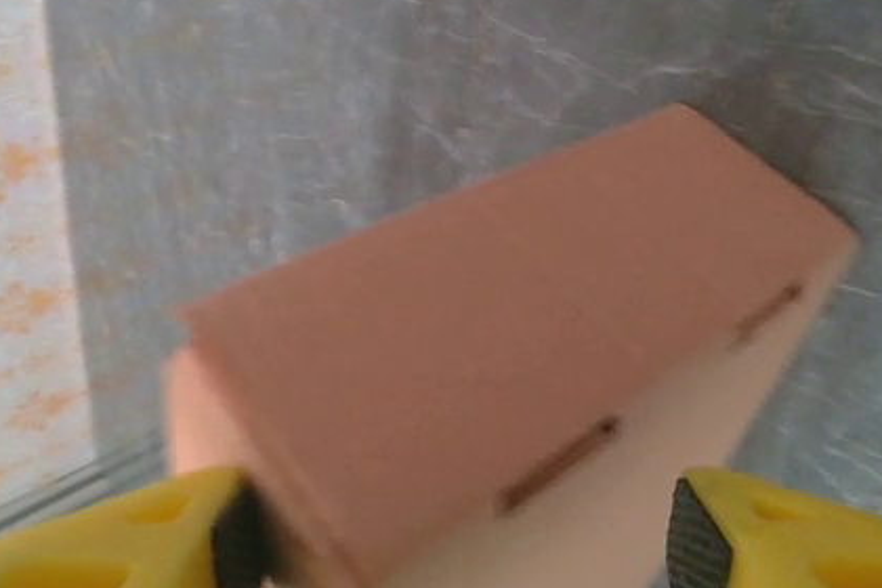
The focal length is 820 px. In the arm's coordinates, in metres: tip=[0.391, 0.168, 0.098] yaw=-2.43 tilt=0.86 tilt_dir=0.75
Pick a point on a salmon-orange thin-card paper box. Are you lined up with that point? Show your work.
Salmon-orange thin-card paper box: at (465, 397)
Going straight down, the gripper lands at: (473, 505)
Offset right in the image ≈ -0.005 m
Offset up in the image ≈ 0.011 m
Image right, in the arm's axes = (cos(yaw), sin(yaw)) = (cos(-2.43), sin(-2.43)) = (-0.757, -0.653)
Image up, in the arm's axes = (-sin(yaw), cos(yaw)) = (0.653, -0.757)
Move = offset right × image right + offset up × image up = -0.005 × (-0.757, -0.653) + 0.011 × (0.653, -0.757) = (0.011, -0.005) m
Goal = tip + move = (0.391, 0.168) + (0.011, -0.005) = (0.402, 0.163) m
Length of the move = √(0.011² + (-0.005)²) = 0.012 m
Lined up (within 0.02 m)? 0.012 < 0.02, so yes
